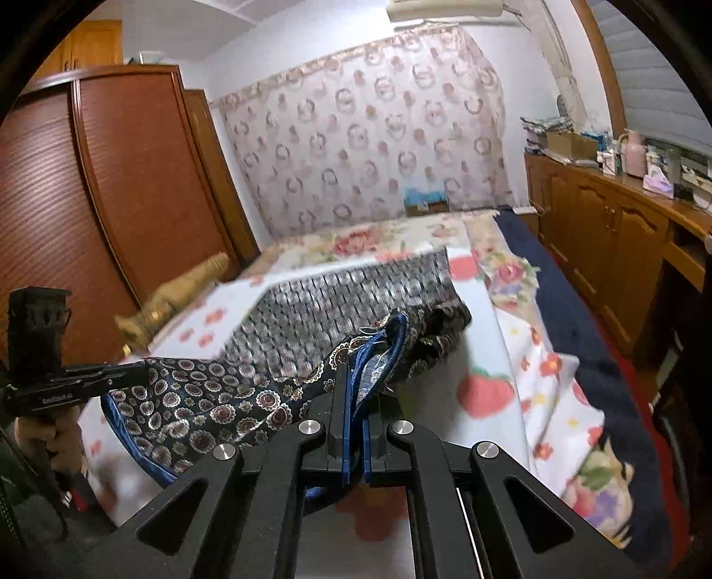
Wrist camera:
In the real scene, the surface at x=565, y=157 and the surface at x=193, y=156 are separated by 2.05 m, point to point.
As for the surface at x=565, y=157 and the surface at x=498, y=115, the farther away is the surface at x=498, y=115.
The surface at x=236, y=151 is at a depth of 1.90 m.
Compared with the surface at x=216, y=249, the surface at x=344, y=124 is farther from the lens by 0.40 m.
